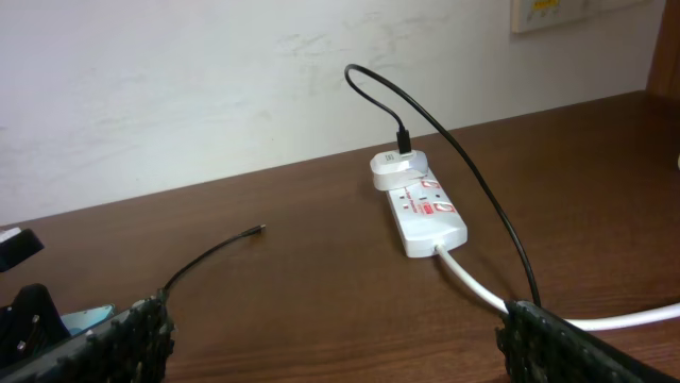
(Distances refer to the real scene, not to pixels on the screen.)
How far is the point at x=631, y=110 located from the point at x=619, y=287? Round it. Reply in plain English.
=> Between the point at x=631, y=110 and the point at x=619, y=287, the distance is 41 cm.
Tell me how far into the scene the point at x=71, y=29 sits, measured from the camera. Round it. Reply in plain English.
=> The distance between the lens and the point at x=71, y=29 is 51 cm.
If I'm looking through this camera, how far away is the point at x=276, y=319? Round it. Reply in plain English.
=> The point at x=276, y=319 appears at a camera distance of 32 cm.
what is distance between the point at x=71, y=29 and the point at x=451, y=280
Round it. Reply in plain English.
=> A string stretched from the point at x=71, y=29 to the point at x=451, y=280 would measure 63 cm.
